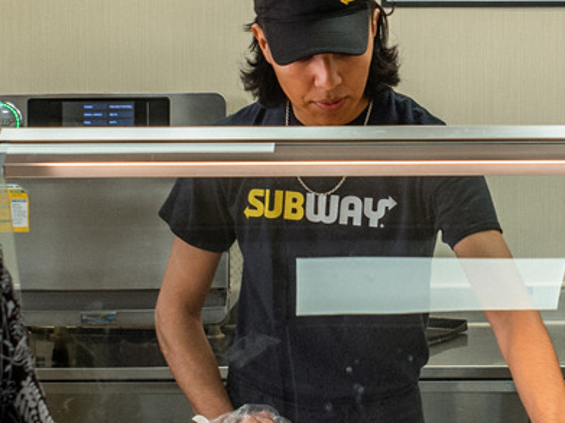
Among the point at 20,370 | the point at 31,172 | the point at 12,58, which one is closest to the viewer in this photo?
the point at 20,370

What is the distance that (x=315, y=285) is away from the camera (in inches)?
66.1

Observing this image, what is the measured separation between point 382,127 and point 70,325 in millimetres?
664

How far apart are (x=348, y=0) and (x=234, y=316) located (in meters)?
0.57

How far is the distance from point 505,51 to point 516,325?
186 cm

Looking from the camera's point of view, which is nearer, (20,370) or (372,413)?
(20,370)

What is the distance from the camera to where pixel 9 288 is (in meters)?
0.87

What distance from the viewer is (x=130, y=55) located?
10.8 ft

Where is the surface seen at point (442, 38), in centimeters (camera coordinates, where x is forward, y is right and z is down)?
(334, 51, -56)

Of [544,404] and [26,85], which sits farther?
[26,85]

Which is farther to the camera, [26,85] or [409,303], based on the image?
[26,85]

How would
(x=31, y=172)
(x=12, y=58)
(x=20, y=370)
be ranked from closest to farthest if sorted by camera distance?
(x=20, y=370)
(x=31, y=172)
(x=12, y=58)

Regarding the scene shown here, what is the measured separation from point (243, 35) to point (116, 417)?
1892mm

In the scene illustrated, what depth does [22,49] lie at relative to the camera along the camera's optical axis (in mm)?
3257

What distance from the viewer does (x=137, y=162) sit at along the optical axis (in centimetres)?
150

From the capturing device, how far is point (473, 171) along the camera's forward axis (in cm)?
159

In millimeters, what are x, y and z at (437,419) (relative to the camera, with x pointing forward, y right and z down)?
(1761, 260, 352)

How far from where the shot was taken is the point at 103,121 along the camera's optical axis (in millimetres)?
2855

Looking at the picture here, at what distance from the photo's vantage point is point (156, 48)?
3292 mm

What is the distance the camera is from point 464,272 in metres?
1.67

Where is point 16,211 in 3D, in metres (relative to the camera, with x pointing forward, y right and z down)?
(1.63, -0.43, 0.00)

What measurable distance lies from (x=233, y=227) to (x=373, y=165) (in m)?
0.26

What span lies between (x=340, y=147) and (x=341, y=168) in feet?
0.24
